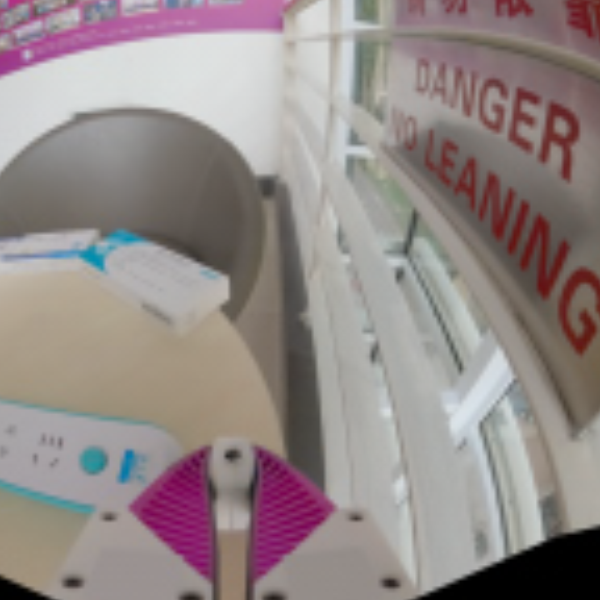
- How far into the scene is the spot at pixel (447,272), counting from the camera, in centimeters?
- 242.6 centimeters.
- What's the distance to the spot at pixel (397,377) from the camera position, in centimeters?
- 37.7 centimeters.
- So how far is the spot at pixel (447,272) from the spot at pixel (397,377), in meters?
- 2.274 meters.
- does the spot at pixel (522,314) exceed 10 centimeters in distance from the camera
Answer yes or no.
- Yes.
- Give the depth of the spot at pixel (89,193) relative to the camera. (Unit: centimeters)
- 87.7 centimeters.
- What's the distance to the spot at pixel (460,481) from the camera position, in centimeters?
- 28.3 centimeters.
